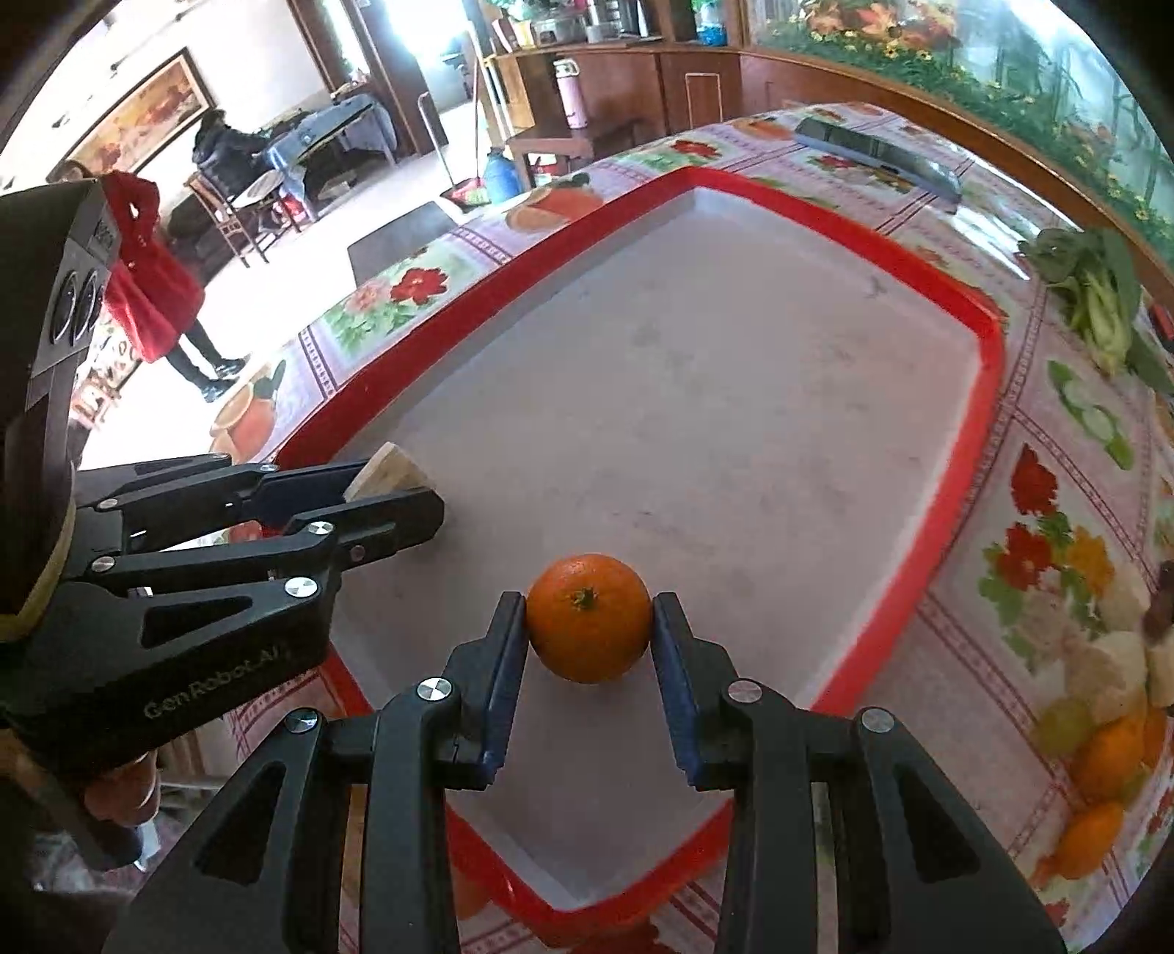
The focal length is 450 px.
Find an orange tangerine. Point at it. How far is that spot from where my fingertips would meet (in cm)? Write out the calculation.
Where the fingertips would meet: pixel (587, 613), depth ≈ 12.9 cm
Orange tangerine: pixel (590, 618), depth ≈ 10.3 cm
Ahead = object depth - fingertip depth = 10.3 - 12.9 = -2.6 cm
Right of the fingertips ≈ 0.0 cm
Down from the fingertips ≈ -0.6 cm
Distance = sqrt(ahead^2 + right^2 + down^2) = sqrt((-2.6)^2 + 0.0^2 + (-0.6)^2) = 2.7 cm
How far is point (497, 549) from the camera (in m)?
0.15
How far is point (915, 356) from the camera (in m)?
0.16
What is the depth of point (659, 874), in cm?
8.3
